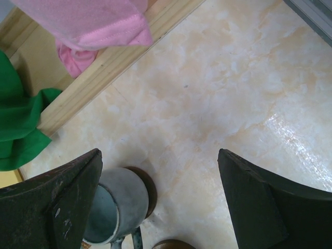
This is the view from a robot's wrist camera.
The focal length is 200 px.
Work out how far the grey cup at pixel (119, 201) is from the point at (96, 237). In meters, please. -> roughly 0.067m
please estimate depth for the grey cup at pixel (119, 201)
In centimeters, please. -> roughly 24.5cm
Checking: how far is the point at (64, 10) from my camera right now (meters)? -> roughly 0.115m
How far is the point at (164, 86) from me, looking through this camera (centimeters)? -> roughly 32.5cm
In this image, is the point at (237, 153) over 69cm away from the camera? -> no
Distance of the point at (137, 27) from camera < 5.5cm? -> no
